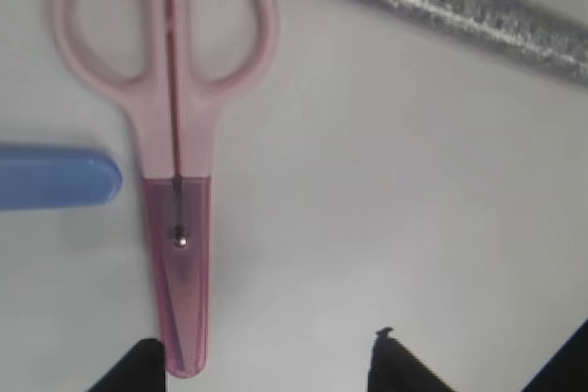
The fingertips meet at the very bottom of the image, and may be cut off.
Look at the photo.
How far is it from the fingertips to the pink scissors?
7.3 cm

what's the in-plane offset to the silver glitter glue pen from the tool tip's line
Right by 7.7 cm, then up by 7.2 cm

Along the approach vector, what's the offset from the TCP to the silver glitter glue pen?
5.9 cm

